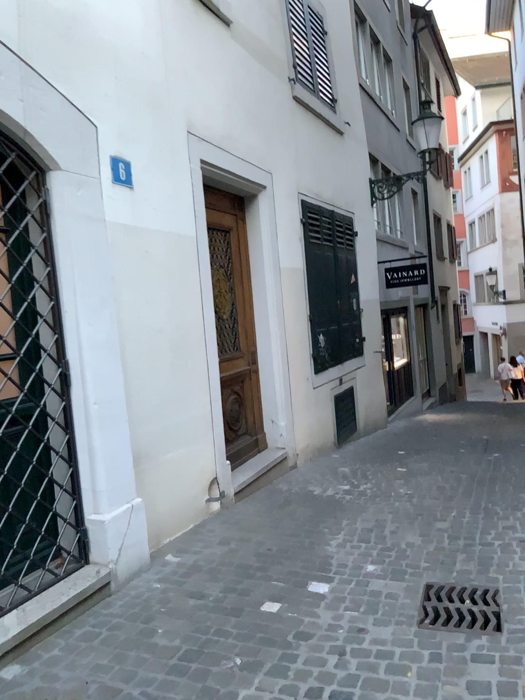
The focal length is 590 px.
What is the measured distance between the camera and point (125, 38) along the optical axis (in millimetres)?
3572

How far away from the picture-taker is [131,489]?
3441 mm

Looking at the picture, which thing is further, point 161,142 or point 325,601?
point 161,142

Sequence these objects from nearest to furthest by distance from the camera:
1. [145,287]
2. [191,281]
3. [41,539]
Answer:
1. [41,539]
2. [145,287]
3. [191,281]

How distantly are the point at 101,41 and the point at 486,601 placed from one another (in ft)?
12.0

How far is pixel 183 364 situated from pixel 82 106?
177cm

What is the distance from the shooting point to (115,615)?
2881mm

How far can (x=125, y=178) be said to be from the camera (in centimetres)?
355

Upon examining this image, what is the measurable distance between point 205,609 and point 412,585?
1.10 m

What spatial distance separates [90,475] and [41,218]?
1.41 meters

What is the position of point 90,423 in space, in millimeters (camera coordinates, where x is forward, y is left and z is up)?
(3191, 933, -444)

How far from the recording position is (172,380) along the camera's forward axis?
3.98 m

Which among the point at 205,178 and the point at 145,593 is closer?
the point at 145,593

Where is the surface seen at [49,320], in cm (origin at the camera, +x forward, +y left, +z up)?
(319, 116, 12)

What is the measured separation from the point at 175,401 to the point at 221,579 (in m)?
1.24

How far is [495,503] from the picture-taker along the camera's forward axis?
422 centimetres

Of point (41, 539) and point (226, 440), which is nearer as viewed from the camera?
point (41, 539)

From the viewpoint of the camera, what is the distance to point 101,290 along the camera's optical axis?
3.30 metres

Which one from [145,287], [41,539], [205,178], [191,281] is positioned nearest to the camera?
[41,539]

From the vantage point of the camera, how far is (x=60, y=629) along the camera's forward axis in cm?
277

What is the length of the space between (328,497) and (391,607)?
72.1 inches

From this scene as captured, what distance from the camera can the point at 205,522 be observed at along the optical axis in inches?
167

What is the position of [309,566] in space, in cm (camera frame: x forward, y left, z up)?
(339, -28, -130)
